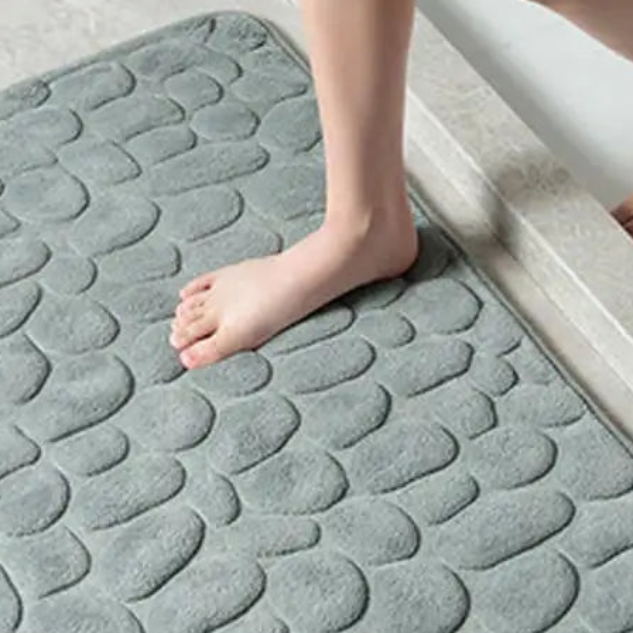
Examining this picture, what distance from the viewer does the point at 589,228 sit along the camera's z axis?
4.68 ft

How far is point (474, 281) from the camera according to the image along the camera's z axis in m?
1.45

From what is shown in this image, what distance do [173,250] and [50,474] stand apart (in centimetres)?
24

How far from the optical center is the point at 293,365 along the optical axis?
1.39 m

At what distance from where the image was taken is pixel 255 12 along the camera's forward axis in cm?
168

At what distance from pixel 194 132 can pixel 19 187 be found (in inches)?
6.1

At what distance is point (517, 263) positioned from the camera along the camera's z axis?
1478 millimetres

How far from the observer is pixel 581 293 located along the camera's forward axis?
1399mm

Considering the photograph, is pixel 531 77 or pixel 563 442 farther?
pixel 531 77

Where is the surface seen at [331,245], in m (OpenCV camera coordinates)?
(0.01, -0.05, 1.38)

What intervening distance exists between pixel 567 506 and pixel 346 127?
12.1 inches

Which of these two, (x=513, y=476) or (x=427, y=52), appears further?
(x=427, y=52)

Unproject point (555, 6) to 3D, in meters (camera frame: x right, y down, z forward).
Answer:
(0.16, -0.21, 1.27)

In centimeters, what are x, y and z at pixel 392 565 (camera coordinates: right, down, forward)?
(5, 17, 127)

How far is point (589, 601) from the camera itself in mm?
1252

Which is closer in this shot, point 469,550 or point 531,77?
point 469,550

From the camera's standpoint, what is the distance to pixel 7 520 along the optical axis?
129 cm

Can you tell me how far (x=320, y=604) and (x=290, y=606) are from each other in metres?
0.02

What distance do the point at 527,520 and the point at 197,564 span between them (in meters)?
0.23

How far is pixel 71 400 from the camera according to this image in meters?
1.37

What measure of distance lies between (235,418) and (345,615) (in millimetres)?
188
